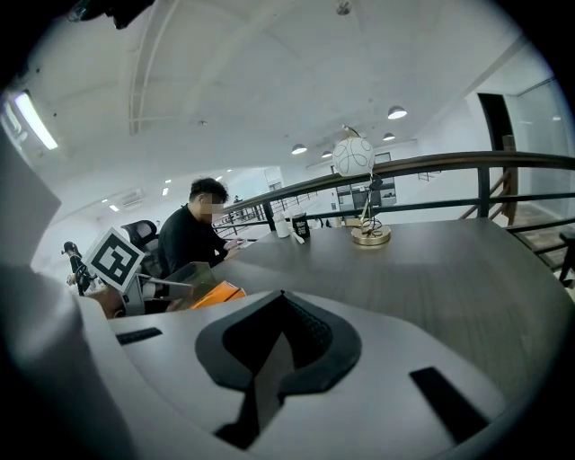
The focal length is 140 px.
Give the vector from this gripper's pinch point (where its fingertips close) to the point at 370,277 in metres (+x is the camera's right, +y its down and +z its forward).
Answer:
(0.217, 0.072, 0.187)

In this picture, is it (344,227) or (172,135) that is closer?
(344,227)

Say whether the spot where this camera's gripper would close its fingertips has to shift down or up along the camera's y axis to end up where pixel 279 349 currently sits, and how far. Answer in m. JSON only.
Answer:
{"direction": "down", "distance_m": 0.163}

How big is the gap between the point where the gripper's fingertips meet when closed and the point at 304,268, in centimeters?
33.4

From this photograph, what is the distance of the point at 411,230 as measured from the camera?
0.41 m

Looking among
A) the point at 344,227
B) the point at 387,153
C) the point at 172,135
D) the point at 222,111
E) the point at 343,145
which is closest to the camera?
the point at 343,145

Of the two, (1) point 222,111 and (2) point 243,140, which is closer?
(1) point 222,111

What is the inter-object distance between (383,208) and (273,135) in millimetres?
5058

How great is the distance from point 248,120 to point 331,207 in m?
5.79

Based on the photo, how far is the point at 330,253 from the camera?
463 mm

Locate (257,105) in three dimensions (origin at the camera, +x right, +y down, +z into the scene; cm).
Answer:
(-74.8, -319.3, 284.2)

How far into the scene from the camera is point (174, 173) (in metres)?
2.57

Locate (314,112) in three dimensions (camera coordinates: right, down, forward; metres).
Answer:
(0.896, -3.629, 3.539)

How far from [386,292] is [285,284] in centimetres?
25.9

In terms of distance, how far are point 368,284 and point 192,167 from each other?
13.014 feet

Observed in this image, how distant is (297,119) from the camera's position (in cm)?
373.2

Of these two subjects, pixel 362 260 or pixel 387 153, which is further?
pixel 387 153

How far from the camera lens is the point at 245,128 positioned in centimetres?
357.0

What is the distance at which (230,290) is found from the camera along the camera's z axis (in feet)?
0.92

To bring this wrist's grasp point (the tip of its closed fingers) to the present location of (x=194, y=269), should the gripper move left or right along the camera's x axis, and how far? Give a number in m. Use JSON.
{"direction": "left", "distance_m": 0.352}

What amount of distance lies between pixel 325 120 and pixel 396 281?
5.50m

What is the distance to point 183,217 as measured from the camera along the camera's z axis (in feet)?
2.36

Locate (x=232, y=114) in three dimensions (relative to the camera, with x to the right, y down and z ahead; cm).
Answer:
(-142.9, -299.6, 288.3)

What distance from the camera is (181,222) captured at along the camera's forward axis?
2.279 ft

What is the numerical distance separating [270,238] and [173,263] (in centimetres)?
56.8

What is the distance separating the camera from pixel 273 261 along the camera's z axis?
522mm

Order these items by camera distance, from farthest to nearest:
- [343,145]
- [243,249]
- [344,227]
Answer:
1. [243,249]
2. [344,227]
3. [343,145]
